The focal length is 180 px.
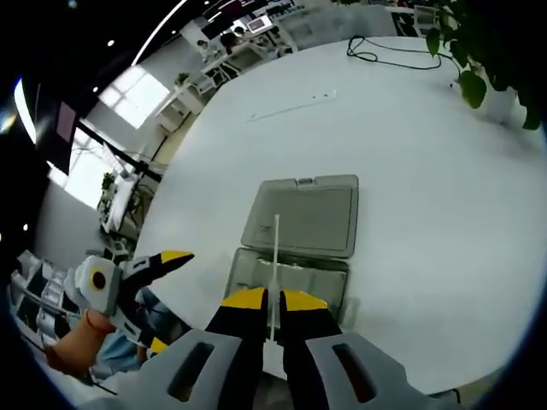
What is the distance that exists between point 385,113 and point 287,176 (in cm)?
24.6

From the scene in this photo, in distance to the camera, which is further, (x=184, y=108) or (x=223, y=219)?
(x=184, y=108)

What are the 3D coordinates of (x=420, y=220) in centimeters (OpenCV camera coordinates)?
(19.5, 1.5, 18.3)

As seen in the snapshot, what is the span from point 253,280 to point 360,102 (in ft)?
1.39

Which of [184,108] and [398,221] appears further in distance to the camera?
[184,108]

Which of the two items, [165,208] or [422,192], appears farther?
[165,208]

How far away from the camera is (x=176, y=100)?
3.45 meters

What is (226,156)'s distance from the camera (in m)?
0.47

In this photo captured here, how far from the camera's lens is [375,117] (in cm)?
28.4

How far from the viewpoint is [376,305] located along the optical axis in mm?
173

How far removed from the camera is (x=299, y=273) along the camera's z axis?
0.24m

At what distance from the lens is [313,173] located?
30.4 cm

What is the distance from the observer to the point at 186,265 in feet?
1.22

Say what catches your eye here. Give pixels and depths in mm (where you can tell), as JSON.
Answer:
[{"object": "box", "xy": [294, 255], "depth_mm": 223}, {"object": "clear divider", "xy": [273, 295]}]

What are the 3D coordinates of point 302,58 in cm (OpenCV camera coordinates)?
(12.8, -67.2, 59.2)

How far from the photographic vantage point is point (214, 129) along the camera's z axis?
0.61 m

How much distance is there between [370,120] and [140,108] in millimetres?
5415

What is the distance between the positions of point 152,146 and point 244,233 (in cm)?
506.4
